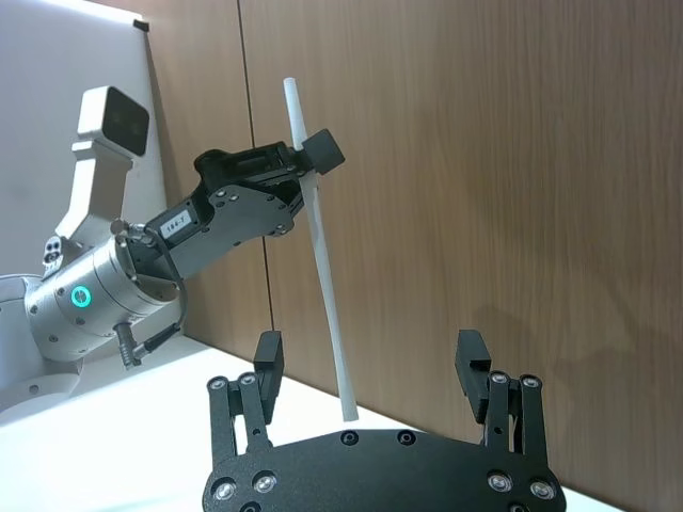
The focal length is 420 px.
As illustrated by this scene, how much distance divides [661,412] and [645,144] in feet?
0.659

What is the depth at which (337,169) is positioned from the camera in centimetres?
52.0

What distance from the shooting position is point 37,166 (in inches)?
28.22

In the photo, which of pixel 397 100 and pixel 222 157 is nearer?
pixel 222 157

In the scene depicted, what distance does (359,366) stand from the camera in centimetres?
55.1

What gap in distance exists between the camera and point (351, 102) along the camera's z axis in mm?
488

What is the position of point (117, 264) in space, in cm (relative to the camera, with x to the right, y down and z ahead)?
(-13.2, 0.5, 24.8)

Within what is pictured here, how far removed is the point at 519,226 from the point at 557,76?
0.125m

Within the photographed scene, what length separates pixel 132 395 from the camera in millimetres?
657

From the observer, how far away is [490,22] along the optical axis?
363 mm

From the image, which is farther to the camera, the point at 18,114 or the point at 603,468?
the point at 18,114

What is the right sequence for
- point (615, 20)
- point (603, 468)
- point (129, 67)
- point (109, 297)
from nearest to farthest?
point (109, 297) < point (615, 20) < point (603, 468) < point (129, 67)

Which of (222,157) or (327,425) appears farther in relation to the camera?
(327,425)

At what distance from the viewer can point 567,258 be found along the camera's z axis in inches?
13.62

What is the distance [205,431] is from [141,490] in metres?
0.111

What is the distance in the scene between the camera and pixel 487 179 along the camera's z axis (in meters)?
0.386

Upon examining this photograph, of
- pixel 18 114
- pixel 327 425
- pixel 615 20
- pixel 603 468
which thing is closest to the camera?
pixel 615 20

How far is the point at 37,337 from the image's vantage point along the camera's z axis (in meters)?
0.257

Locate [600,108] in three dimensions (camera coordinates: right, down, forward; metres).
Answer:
(0.195, -0.111, 0.315)

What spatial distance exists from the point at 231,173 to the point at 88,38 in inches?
28.20

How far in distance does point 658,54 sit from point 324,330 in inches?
17.98

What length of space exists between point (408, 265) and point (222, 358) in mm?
475

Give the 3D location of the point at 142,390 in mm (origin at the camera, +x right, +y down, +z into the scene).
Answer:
(-318, 217, 668)
